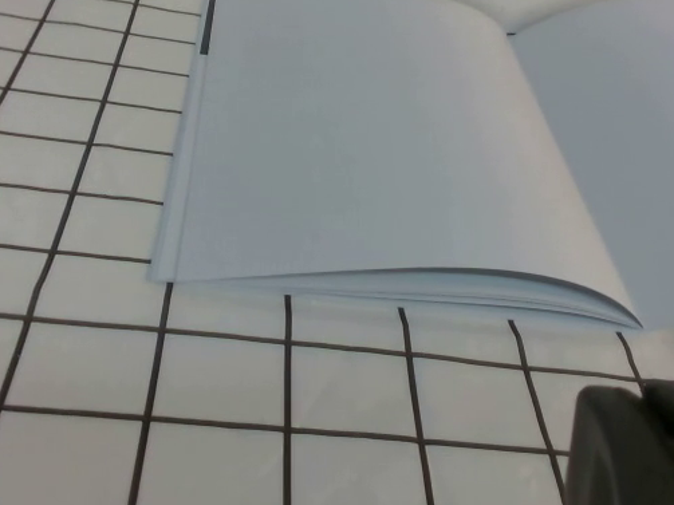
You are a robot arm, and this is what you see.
* **depth of the gridded cloth at pixel (58, 351) (centimeters):** 29.9
* **depth of the spot at (625, 362) (centimeters):** 34.9
* **depth of the spot at (588, 66) (centimeters):** 52.3
* **depth of the spot at (181, 165) (centimeters):** 39.7
* **depth of the spot at (19, 219) (centimeters):** 34.9
